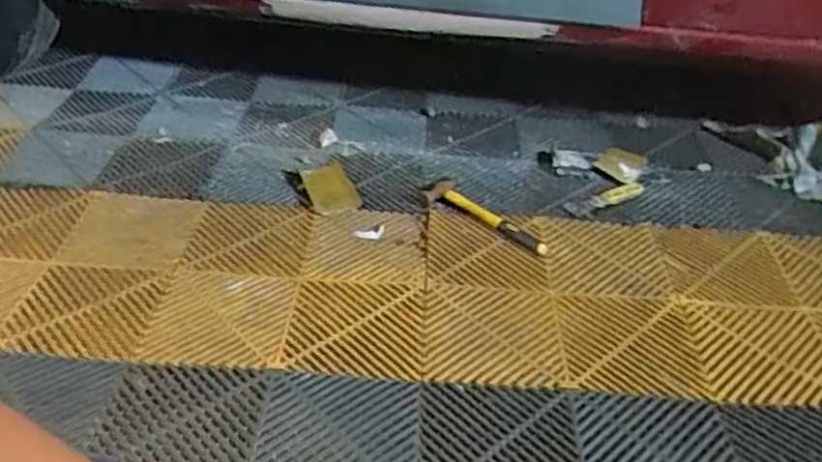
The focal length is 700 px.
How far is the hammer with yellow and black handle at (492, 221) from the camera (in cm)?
125.5
